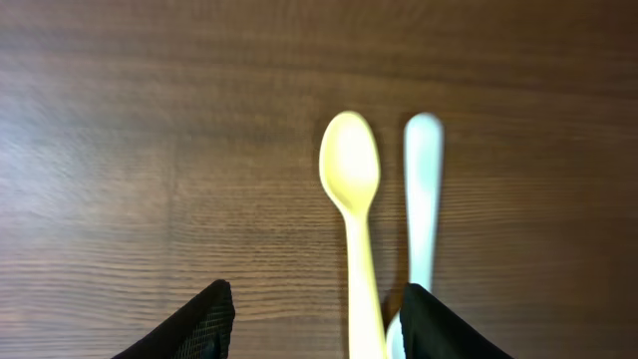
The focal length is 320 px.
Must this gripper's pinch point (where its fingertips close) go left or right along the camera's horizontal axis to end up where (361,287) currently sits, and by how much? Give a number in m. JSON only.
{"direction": "right", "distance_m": 0.025}

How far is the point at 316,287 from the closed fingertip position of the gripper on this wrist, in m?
0.094

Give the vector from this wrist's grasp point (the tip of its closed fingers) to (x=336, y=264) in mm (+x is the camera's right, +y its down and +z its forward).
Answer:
(12, 15, 91)

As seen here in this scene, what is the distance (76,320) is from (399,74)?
0.226m

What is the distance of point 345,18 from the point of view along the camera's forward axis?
189mm

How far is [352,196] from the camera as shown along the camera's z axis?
17.5 centimetres

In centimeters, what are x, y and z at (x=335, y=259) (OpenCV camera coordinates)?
(1.1, 4.7, 18.6)

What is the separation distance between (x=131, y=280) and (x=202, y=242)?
0.043 m

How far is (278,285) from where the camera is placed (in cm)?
18.2

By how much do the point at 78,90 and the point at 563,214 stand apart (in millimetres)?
294

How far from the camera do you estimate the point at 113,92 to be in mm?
176

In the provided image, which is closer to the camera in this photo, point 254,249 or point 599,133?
point 254,249

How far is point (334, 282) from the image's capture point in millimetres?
185

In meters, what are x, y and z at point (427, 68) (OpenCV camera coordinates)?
(0.067, -0.066, 0.193)

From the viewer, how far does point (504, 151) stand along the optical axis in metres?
0.197

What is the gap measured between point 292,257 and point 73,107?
14.5cm

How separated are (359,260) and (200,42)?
0.491 ft

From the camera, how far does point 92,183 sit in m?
0.174

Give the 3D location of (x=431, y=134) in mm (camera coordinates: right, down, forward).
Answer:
(65, -25, 183)

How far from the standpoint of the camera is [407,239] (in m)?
0.190

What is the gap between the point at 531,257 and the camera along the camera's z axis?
19.8 cm

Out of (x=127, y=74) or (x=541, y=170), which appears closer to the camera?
(x=127, y=74)

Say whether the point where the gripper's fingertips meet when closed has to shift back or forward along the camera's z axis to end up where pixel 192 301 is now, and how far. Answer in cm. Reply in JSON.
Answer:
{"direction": "back", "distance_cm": 1.8}

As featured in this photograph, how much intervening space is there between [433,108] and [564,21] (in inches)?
4.14
